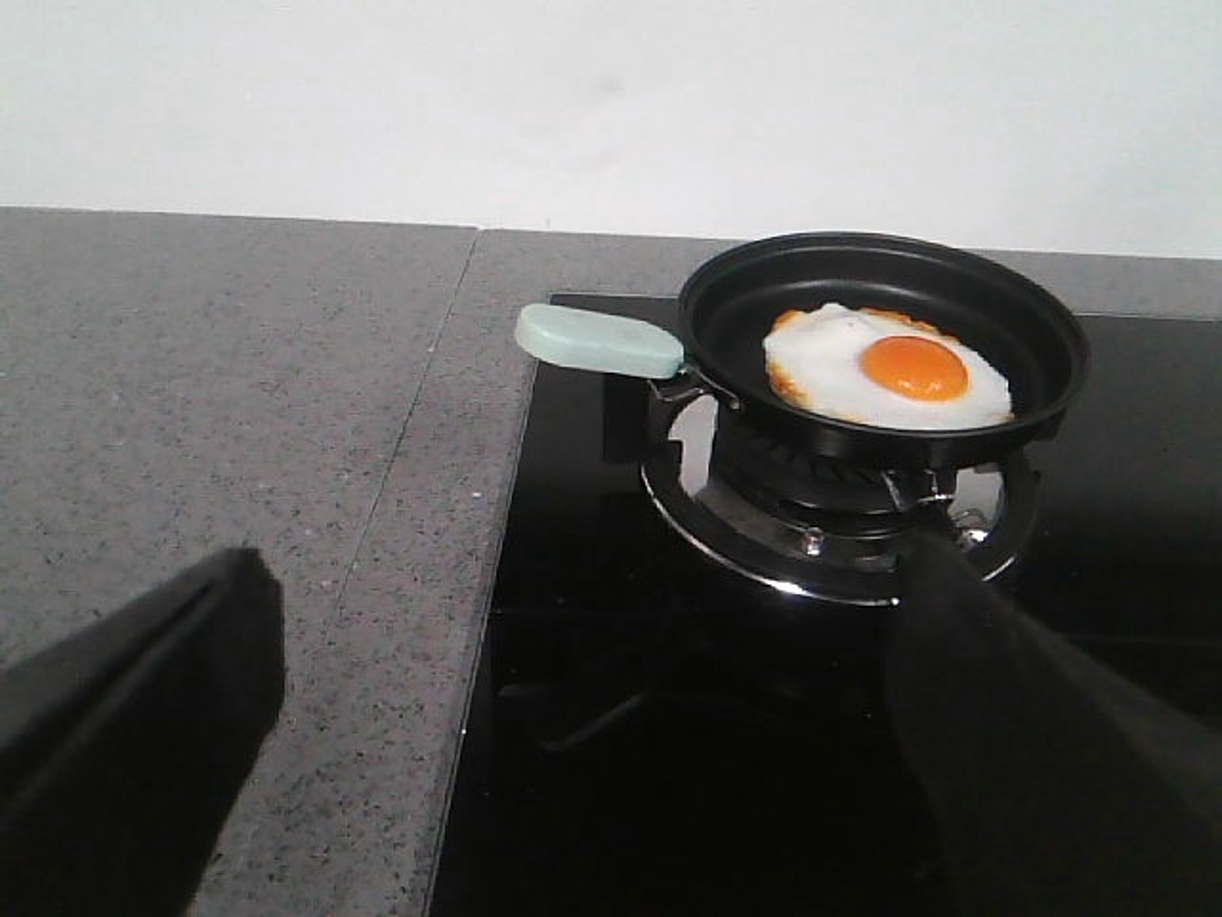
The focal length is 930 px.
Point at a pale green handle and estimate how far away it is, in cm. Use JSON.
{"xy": [575, 339], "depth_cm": 31.6}
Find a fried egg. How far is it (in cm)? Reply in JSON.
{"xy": [875, 367], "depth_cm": 38.5}
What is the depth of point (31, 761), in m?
0.07
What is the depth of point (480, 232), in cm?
66.7
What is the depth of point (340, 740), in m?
0.32
